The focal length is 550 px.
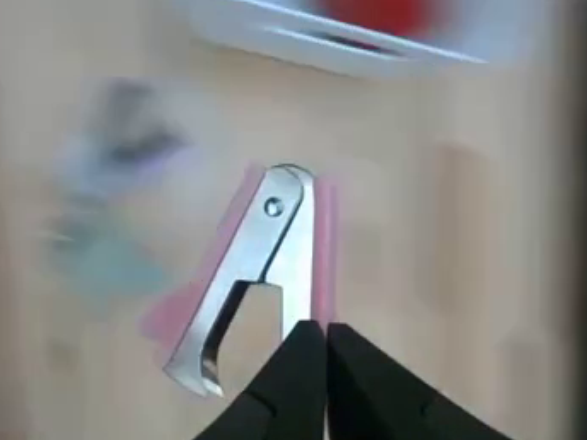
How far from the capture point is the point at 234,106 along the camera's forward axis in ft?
0.91

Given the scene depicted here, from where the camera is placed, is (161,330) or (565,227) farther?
(565,227)

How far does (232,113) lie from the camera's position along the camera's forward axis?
0.28 m

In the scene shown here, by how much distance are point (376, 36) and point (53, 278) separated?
176 millimetres

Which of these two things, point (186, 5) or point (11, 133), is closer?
point (11, 133)

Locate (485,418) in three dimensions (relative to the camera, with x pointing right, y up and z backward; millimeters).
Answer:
(118, -122, -340)

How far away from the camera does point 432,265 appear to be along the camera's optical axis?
32.2 cm

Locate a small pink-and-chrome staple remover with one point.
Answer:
(244,282)

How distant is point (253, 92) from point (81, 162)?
9.0 cm

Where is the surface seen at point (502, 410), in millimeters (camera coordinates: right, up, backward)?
(130, -118, -345)

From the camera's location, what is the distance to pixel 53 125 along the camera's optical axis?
0.25 m

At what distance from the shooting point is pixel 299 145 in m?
0.29

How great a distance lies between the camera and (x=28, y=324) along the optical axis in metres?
0.25

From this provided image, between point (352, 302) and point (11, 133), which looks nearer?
point (11, 133)

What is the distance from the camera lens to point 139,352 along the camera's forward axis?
26.6 cm

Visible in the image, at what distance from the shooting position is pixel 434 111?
0.32 metres

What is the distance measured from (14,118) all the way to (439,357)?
10.12 inches

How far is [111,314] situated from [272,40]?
146mm
